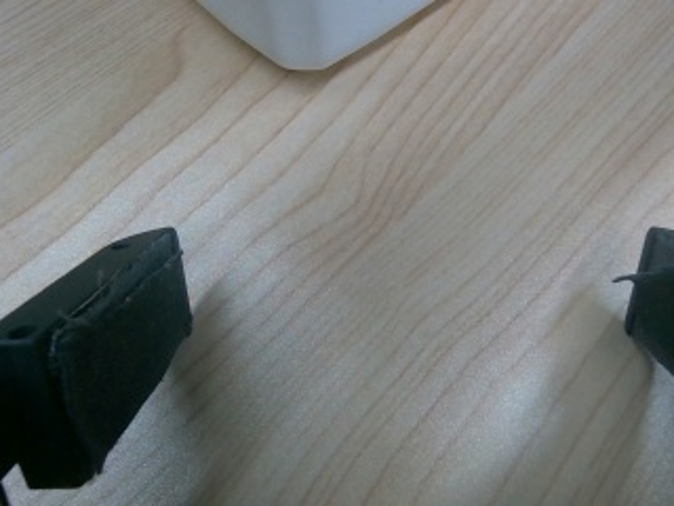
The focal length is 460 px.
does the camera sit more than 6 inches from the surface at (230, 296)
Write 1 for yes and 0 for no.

0

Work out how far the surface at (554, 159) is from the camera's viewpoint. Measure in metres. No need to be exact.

0.11 metres.

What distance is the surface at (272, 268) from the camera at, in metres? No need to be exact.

0.11 metres.

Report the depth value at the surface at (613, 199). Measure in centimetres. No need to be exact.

11 centimetres.

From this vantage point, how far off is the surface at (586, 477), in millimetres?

85 millimetres.

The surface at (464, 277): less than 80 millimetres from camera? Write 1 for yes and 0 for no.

0

